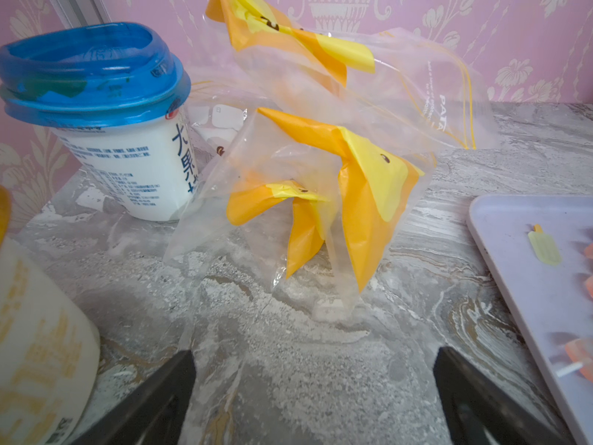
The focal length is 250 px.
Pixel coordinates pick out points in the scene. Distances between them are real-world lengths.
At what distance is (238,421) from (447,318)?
13.6 centimetres

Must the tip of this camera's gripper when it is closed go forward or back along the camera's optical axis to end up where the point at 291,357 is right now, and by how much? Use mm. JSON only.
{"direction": "forward", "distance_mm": 53}

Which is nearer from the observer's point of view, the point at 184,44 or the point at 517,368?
the point at 517,368

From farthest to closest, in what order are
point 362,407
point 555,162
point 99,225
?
point 555,162 > point 99,225 > point 362,407

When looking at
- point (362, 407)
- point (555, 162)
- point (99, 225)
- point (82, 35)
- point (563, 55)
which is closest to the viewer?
point (362, 407)

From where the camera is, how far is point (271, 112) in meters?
0.116

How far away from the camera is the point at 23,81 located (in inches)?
5.50

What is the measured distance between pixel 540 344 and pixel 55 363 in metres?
0.254

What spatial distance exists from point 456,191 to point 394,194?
128mm

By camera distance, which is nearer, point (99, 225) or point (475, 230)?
point (475, 230)

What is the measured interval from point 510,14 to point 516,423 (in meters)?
0.463

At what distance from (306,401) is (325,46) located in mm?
191

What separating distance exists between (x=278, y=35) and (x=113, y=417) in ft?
0.553

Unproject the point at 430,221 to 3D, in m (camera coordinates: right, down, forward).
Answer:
(0.117, -0.001, 0.209)

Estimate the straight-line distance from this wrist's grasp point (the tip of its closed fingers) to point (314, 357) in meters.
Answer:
0.059

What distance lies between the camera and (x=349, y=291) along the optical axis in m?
0.171

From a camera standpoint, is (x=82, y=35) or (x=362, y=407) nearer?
(x=362, y=407)

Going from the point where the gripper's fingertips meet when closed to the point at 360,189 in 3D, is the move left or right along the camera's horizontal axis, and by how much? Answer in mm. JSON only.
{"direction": "right", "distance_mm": 24}

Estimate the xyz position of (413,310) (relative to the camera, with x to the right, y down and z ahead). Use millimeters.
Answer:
(78, 55, 162)

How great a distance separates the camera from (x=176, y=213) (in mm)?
213

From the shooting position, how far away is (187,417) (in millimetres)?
134

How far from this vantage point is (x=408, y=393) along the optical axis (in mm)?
134

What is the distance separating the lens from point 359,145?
4.78 inches

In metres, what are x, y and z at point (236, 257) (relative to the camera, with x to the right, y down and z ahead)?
(-0.045, 0.024, 0.195)

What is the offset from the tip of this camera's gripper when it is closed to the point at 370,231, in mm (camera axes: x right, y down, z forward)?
(32, -45, 33)

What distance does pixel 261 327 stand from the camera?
0.161m

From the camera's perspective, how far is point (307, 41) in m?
0.149
